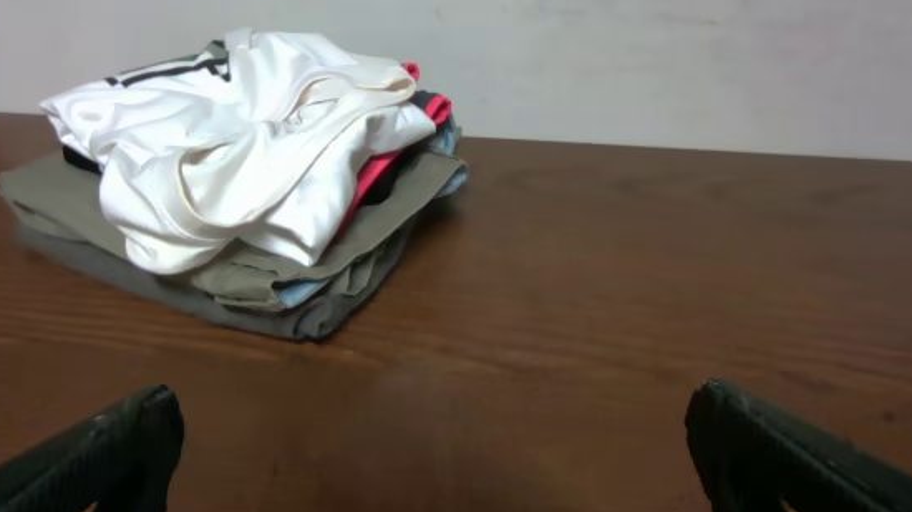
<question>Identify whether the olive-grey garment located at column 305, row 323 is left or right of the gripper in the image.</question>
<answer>left</answer>
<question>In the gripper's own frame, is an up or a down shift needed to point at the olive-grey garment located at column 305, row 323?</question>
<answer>down</answer>
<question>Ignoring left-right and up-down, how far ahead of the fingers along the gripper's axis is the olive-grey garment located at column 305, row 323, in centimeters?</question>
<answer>~18.2 cm</answer>
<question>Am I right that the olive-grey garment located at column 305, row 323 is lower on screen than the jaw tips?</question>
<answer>no</answer>
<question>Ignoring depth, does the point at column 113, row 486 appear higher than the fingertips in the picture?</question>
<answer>no</answer>
